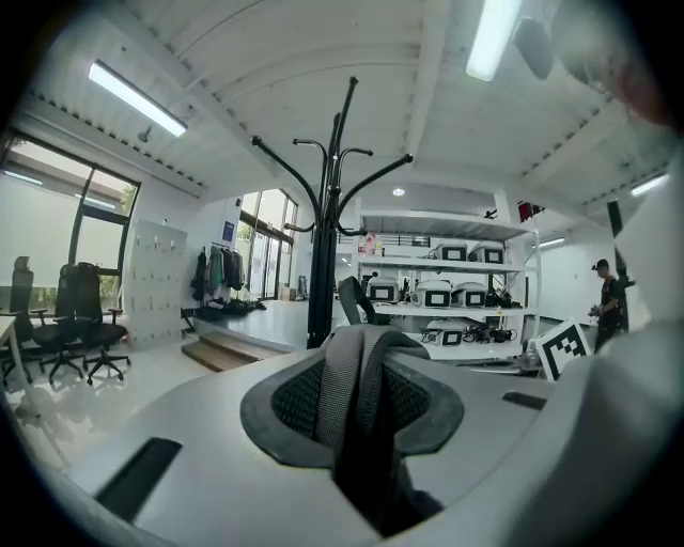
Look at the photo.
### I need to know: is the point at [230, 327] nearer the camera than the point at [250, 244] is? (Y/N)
Y

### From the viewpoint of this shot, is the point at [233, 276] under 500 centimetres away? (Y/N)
Y

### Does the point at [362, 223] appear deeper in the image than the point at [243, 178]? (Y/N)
N

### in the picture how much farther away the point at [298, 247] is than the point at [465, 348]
Roughly 499 centimetres

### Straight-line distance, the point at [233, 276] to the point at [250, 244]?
Roughly 140 centimetres

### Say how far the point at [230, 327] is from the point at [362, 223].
Roughly 261 centimetres

